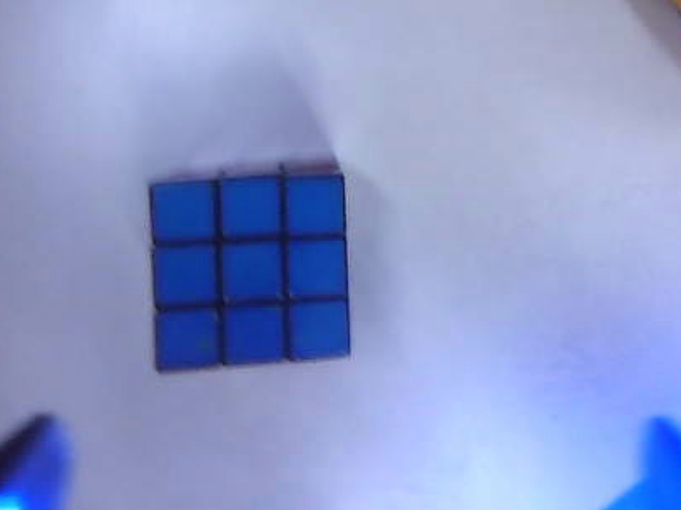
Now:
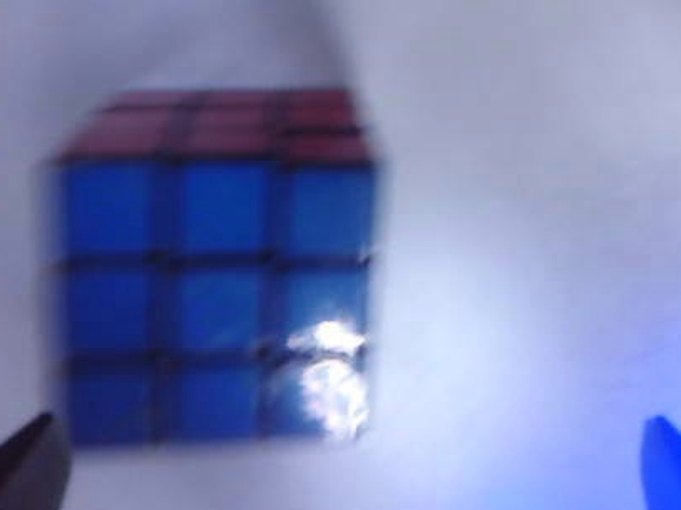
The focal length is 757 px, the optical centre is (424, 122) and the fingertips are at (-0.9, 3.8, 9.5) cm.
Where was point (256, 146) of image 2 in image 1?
[271, 172]
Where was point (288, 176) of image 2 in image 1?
[290, 186]
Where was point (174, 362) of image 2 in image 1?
[228, 306]
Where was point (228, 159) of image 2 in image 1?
[253, 178]
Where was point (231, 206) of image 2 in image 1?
[256, 206]
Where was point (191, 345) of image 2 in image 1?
[237, 294]
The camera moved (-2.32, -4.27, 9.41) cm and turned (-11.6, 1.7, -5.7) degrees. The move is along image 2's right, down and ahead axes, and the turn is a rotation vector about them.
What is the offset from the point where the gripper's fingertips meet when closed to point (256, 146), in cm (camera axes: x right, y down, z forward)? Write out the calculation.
Same point in image 1: (271, 172)
Lens distortion: small
Without the rotation = (271, 172) rotated by (11.6, -1.7, 5.7) degrees = (249, 1)
Disparity in y = 1 − 146 = -145 px
Pixels from centre = 1 − 122 = -121 px
Depth = (focal length × move down − pixels from centre × move ahead) ÷ disparity = (757 × (-4.27) − (-121) × 9.41) ÷ (-145) = (-3232.39 − (-1138.61)) ÷ (-145) = -2093.78 ÷ (-145) = 14.4 cm
Right of the camera = (x − centre x) × depth ÷ focal length = (256 − 424) × 14.4 ÷ 757 = -3.2 cm
Down from the camera = (y − centre y) × depth ÷ focal length = (146 − 122) × 14.4 ÷ 757 = 0.5 cm
Offset = (right, down, depth) − fingertips = (-3.2, 0.5, 14.4) − (-0.9, 3.8, 9.5) = (-2.3, -3.3, 4.9) cm
Between the fingers? no
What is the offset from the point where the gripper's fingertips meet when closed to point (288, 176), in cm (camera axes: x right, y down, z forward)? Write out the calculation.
Same point in image 1: (290, 186)
Lens distortion: small
Without the rotation = (290, 186) rotated by (11.6, -1.7, 5.7) degrees = (268, 17)
Disparity in y = 17 − 176 = -159 px
Pixels from centre = 17 − 122 = -105 px
Depth = (focal length × move down − pixels from centre × move ahead) ÷ disparity = (757 × (-4.27) − (-105) × 9.41) ÷ (-159) = (-3232.39 − (-988.05)) ÷ (-159) = -2244.34 ÷ (-159) = 14.1 cm
Right of the camera = (x − centre x) × depth ÷ focal length = (288 − 424) × 14.1 ÷ 757 = -2.5 cm
Down from the camera = (y − centre y) × depth ÷ focal length = (176 − 122) × 14.1 ÷ 757 = 1.0 cm
Offset = (right, down, depth) − fingertips = (-2.5, 1.0, 14.1) − (-0.9, 3.8, 9.5) = (-1.6, -2.8, 4.6) cm
Between the fingers? no
